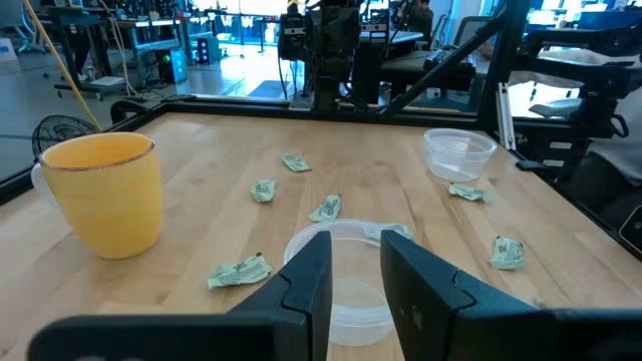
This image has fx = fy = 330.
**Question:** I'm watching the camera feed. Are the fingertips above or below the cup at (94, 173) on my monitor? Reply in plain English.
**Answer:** The fingertips appear below the cup at (94, 173) in the picture.

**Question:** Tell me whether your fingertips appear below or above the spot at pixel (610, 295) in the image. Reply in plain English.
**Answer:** In the image, the fingertips are above the spot at pixel (610, 295).

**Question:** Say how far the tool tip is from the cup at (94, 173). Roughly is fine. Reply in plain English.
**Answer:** The gap from the gripper tips to the cup at (94, 173) is around 24 centimeters.

